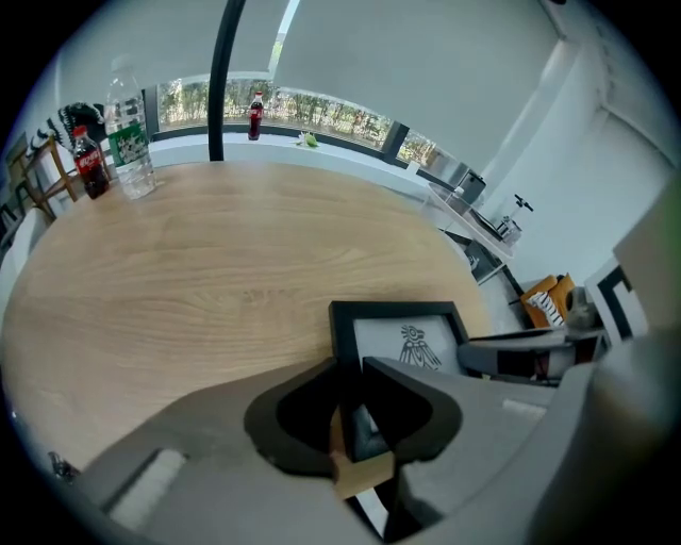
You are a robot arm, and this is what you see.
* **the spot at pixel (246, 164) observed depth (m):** 0.26
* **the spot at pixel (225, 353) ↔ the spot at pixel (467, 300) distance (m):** 0.30
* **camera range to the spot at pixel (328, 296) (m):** 0.15
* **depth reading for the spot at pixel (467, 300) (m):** 0.21
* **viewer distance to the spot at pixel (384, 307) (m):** 0.13
